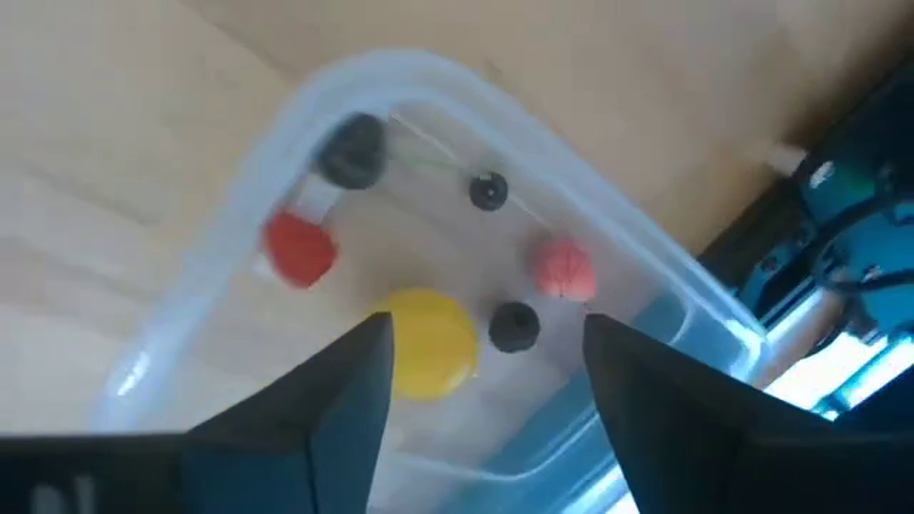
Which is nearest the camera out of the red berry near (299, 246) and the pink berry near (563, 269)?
the red berry

